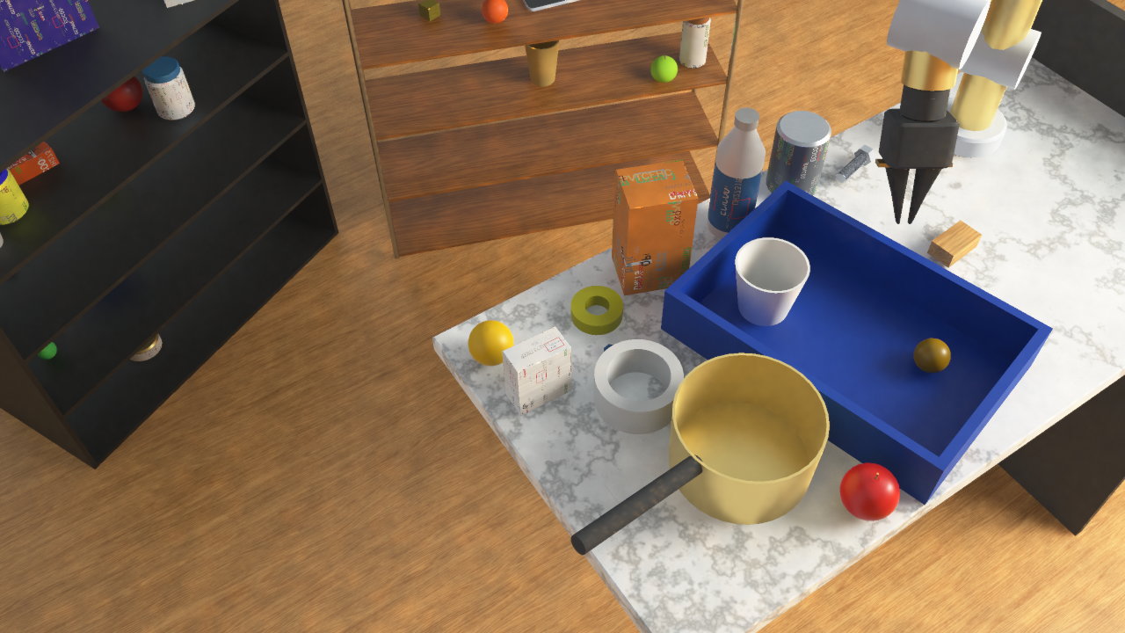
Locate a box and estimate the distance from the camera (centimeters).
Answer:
(652,225), 125.2 centimeters

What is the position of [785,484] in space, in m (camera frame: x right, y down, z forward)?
(0.234, 0.177, 1.073)

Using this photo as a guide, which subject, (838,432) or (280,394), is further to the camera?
(280,394)

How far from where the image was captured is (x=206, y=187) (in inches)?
86.03

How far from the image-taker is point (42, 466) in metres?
2.199

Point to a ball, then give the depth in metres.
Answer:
(932, 355), 1.231 metres

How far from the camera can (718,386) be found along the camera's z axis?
120.6cm

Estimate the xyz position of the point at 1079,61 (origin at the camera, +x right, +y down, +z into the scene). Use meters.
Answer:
(0.802, -0.395, 1.584)

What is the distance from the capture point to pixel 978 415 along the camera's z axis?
1.135m

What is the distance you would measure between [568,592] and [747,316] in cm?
91.5

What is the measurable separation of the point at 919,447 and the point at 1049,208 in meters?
0.534

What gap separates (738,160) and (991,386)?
0.416 m

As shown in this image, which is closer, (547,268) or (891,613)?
(891,613)

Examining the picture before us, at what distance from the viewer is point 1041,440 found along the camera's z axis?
2.032m

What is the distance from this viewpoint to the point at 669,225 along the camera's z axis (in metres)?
1.258

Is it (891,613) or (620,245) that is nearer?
(620,245)

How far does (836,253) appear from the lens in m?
1.372

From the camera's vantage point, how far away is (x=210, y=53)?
7.140 ft

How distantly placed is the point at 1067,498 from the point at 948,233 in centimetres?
95.0
